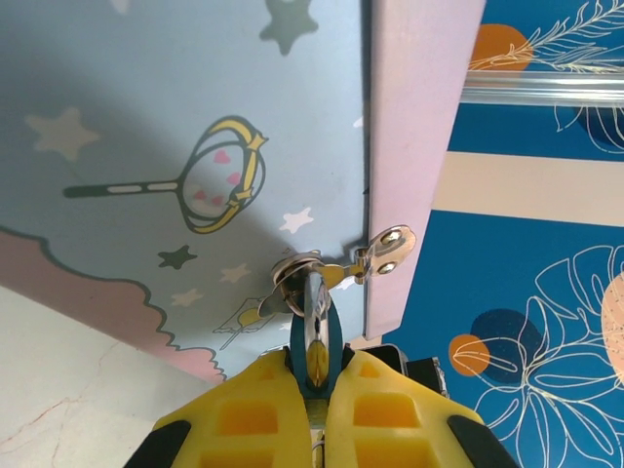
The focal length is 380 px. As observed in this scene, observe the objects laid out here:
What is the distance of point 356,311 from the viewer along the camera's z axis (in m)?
0.130

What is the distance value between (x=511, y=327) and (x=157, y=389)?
0.545m

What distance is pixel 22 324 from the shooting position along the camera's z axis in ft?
0.431

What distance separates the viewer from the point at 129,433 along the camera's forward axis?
19.6 cm

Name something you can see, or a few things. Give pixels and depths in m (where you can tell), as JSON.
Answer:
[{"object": "tin box", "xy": [147, 117]}, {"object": "hasp", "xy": [385, 249], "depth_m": 0.096}]

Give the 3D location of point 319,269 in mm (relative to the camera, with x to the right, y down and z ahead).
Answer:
(2, 9, 90)

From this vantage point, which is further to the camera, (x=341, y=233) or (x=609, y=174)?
(x=609, y=174)

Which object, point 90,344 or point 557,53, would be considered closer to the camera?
point 90,344

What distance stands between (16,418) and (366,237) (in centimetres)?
13.9

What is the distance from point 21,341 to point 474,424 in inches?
5.75

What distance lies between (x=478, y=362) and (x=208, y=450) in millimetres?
614

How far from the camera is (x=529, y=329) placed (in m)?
0.584

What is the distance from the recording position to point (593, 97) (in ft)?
2.117

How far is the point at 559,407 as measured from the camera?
55.2 cm

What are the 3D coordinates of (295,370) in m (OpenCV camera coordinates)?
(-0.004, 0.029, 0.080)

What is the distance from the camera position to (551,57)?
0.610 meters

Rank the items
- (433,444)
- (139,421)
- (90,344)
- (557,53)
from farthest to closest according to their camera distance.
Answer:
(557,53)
(139,421)
(90,344)
(433,444)

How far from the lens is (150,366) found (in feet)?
0.685
